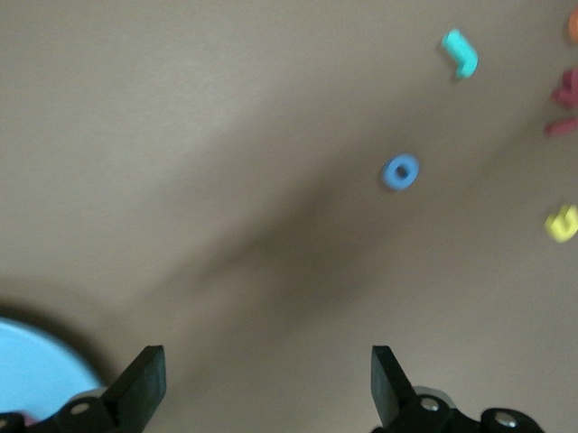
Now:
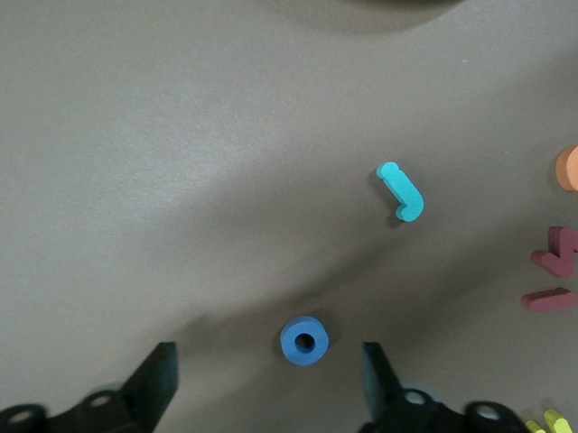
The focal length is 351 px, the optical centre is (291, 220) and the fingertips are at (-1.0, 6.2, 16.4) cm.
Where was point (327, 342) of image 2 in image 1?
[417, 169]
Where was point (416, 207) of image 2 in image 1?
[472, 63]
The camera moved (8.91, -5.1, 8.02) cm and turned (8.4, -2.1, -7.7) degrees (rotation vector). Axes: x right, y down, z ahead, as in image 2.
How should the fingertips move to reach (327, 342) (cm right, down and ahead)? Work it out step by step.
Match in image 1: (417, 169)
Lens distortion: small
Without the rotation = (417, 169) rotated by (-8.4, 2.1, 7.7) degrees = (433, 239)
Disparity in x = 433 - 327 = 106 px
Pixels from centre = 433 - 291 = 142 px
Depth = (focal length * move right - pixels from centre * move ahead) / disparity = (351 * 8.91 - 142 * 8.02) / 106 = (3127.41 - 1138.84) / 106 = 1988.57 / 106 = 18.8 cm
Right of the camera = (x - centre x) * depth / focal length = (327 - 291) * 18.8 / 351 = 1.9 cm
Down from the camera = (y - centre y) * depth / focal length = (342 - 220) * 18.8 / 351 = 6.5 cm
Offset = (right, down, depth) - fingertips = (1.9, 6.5, 18.8) - (-1.0, 6.2, 16.4) = (2.9, 0.3, 2.4) cm
Between the fingers? no
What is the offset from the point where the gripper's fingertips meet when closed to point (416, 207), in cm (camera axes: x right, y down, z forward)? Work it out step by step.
Match in image 1: (472, 63)
Lens distortion: small
Without the rotation = (472, 63) rotated by (-8.4, 2.1, 7.7) degrees = (495, 144)
Disparity in x = 495 - 416 = 79 px
Pixels from centre = 495 - 291 = 204 px
Depth = (focal length * move right - pixels from centre * move ahead) / disparity = (351 * 8.91 - 204 * 8.02) / 79 = (3127.41 - 1636.08) / 79 = 1491.33 / 79 = 18.9 cm
Right of the camera = (x - centre x) * depth / focal length = (416 - 291) * 18.9 / 351 = 6.7 cm
Down from the camera = (y - centre y) * depth / focal length = (207 - 220) * 18.9 / 351 = -0.7 cm
Offset = (right, down, depth) - fingertips = (6.7, -0.7, 18.9) - (-1.0, 6.2, 16.4) = (7.7, -6.9, 2.5) cm
Between the fingers? no
